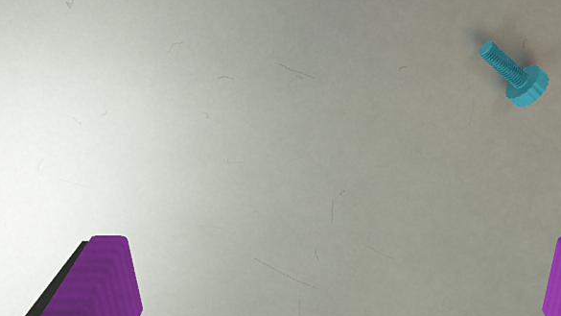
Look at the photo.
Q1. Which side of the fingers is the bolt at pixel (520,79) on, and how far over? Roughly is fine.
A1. It's 6 centimetres to the right.

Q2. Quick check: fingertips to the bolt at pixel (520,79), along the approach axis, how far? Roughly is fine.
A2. 9 centimetres in the pointing direction.

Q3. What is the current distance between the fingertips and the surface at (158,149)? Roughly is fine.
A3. Around 12 centimetres, I'd say.

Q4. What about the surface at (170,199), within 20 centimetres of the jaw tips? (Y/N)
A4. Y

